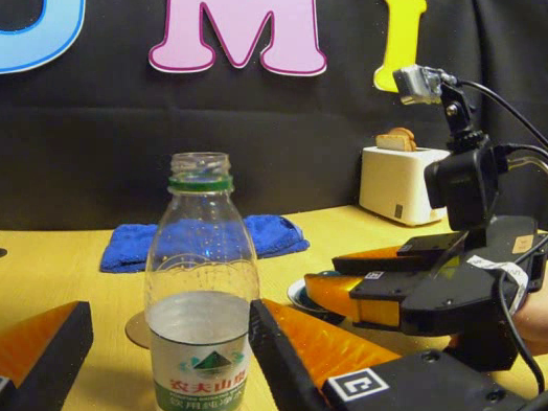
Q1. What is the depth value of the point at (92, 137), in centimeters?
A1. Maybe 47.9 cm.

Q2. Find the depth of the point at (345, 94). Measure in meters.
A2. Roughly 0.670 m from the viewpoint.

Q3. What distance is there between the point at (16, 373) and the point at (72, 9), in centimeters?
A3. Somewhere around 54.4 cm.

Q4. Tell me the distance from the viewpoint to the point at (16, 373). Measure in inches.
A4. Roughly 2.8 in from the viewpoint.

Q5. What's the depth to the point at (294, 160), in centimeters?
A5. Its depth is about 68.1 cm.

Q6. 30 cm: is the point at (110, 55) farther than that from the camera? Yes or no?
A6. Yes.

